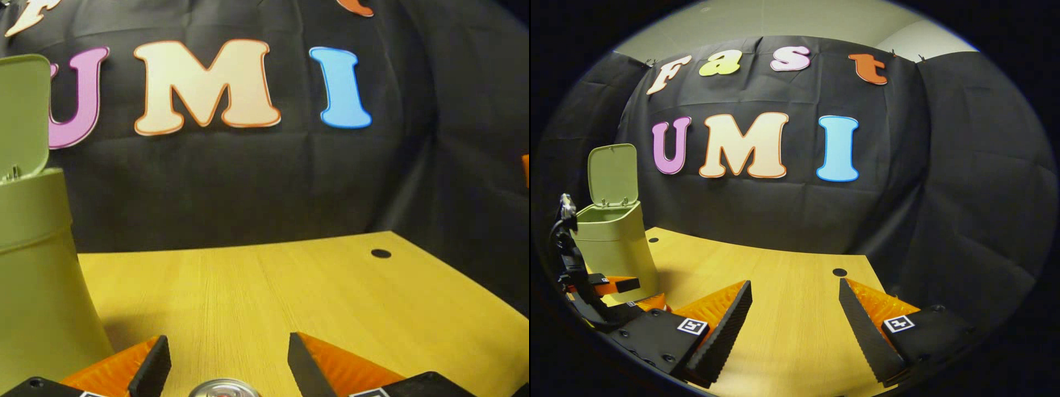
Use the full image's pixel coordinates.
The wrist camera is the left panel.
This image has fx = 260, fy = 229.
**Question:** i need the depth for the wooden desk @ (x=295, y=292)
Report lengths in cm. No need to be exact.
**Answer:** Looks like 44 cm.

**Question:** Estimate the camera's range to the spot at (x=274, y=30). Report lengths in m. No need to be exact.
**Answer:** 0.56 m, roughly.

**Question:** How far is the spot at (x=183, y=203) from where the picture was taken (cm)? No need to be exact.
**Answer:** It's 61 cm away.

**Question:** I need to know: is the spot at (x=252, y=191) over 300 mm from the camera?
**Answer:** yep

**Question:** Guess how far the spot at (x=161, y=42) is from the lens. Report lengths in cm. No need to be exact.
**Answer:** The camera is 49 cm from the spot at (x=161, y=42).

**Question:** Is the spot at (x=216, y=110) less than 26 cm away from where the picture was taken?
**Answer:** nope

